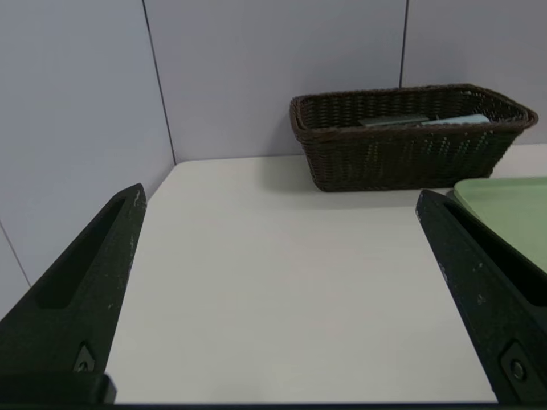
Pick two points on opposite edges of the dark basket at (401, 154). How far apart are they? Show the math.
True span ≈ 25.9 cm
Edge pixels: (301, 144), (523, 131)
Apparent span = √((523 − 301)² + (144 − 131)²) = 222 px
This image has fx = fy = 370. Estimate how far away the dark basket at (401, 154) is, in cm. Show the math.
Distance = focal length × true span / apparent span = 370 × 25.9 / 222 = 43.2 cm
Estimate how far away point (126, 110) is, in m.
0.511
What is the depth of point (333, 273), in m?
0.362
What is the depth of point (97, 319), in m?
0.082
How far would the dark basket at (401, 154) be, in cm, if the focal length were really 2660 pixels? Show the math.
Distance = focal length × true span / apparent span = 2660 × 25.9 / 222 = 310.3 cm
